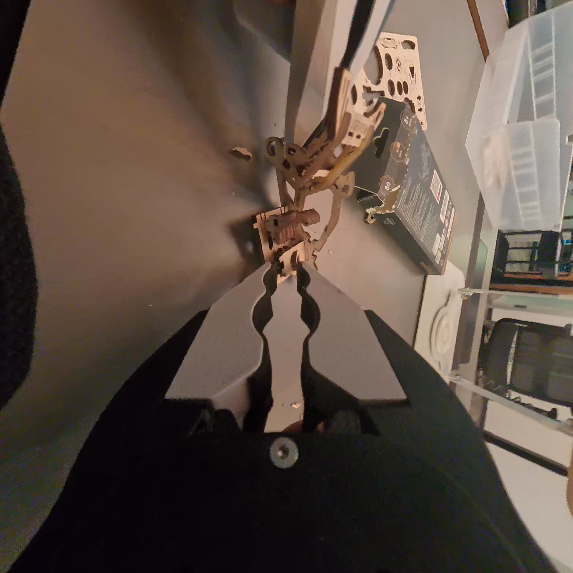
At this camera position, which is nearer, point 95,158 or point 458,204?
point 95,158

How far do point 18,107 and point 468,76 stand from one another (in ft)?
1.762

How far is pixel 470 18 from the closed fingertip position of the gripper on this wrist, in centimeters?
51.5

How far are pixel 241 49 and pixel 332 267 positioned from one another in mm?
157

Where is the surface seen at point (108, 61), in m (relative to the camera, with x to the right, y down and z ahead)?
(-0.078, -0.099, 0.106)

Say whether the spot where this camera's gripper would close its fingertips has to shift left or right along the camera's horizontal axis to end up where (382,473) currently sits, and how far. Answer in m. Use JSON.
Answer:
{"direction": "right", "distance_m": 0.018}

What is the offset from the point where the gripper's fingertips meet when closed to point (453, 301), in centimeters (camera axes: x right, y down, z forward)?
(27.2, 4.0, 24.0)

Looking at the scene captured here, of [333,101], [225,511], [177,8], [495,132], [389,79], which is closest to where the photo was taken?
[225,511]

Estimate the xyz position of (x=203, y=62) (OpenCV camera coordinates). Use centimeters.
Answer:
(-4.5, -12.2, 13.1)

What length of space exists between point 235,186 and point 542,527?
523.8 centimetres

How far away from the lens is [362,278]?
242 mm

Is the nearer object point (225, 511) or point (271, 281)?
point (225, 511)

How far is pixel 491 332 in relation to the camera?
5.386 ft

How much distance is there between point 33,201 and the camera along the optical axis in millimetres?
95

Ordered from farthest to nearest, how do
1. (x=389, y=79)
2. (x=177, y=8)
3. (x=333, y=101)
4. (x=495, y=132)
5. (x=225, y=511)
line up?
(x=495, y=132), (x=389, y=79), (x=177, y=8), (x=333, y=101), (x=225, y=511)

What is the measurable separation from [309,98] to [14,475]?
0.204 meters

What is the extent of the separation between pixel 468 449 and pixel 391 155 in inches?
8.63

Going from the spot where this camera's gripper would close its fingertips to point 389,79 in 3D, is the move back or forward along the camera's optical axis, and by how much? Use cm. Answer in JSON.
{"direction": "forward", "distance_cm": 8.2}

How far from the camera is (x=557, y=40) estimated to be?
14.81 inches

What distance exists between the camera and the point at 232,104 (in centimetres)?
14.2

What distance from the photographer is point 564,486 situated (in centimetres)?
288.4

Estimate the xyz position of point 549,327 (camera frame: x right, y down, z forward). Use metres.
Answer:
(1.699, 0.267, 1.554)

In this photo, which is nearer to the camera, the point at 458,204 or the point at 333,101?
the point at 333,101

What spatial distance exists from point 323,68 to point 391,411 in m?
0.133

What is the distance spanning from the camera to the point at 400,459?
4.9cm

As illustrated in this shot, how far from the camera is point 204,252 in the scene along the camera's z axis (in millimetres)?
140

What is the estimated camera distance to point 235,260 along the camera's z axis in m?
0.153
